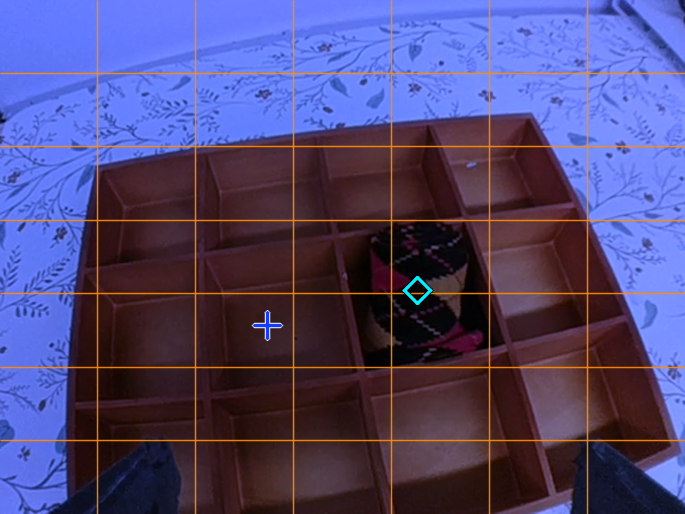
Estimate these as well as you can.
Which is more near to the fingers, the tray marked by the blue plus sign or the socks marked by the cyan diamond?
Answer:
The socks.
